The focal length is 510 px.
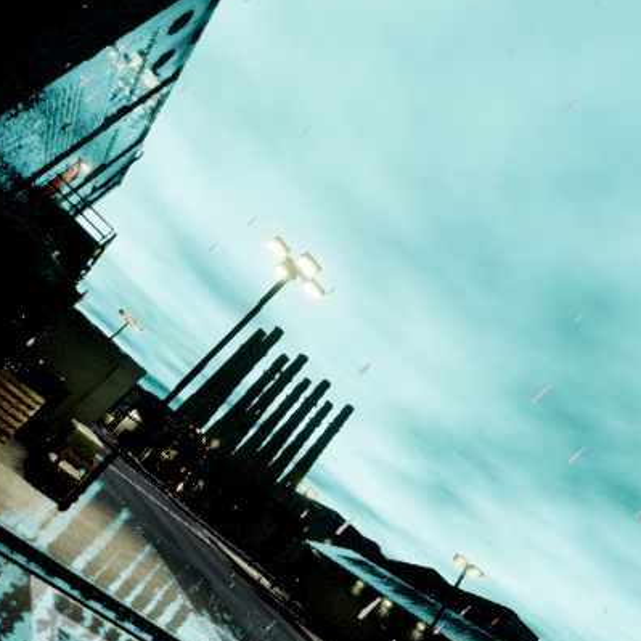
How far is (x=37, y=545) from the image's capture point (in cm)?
968

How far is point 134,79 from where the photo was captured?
68.7 ft

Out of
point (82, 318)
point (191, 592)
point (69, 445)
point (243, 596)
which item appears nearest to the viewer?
point (69, 445)

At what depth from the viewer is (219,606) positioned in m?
19.7

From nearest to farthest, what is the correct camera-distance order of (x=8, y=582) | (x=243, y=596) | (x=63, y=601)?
(x=8, y=582), (x=63, y=601), (x=243, y=596)

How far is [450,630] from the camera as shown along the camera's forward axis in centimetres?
3507

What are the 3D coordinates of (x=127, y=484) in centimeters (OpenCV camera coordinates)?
(-1470, 1290, 4006)

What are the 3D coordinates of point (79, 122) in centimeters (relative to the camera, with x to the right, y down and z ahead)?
(-851, -692, 2010)

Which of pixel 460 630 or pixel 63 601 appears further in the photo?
pixel 460 630

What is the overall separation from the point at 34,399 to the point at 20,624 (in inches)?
521

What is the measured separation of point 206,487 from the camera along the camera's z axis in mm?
78197

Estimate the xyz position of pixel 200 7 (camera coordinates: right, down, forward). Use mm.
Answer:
(-3928, -10421, 18948)

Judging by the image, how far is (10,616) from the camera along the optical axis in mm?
7124

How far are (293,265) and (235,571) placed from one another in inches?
1241

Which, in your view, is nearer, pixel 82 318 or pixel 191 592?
pixel 191 592

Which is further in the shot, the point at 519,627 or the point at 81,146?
the point at 519,627

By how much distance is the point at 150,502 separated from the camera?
4033 centimetres

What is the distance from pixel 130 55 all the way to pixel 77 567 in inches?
625

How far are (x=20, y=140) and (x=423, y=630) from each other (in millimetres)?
44499

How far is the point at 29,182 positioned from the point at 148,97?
611 cm

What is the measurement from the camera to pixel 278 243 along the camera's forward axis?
16.8 metres

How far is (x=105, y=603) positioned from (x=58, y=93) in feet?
45.4

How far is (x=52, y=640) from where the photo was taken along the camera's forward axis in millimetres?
7303
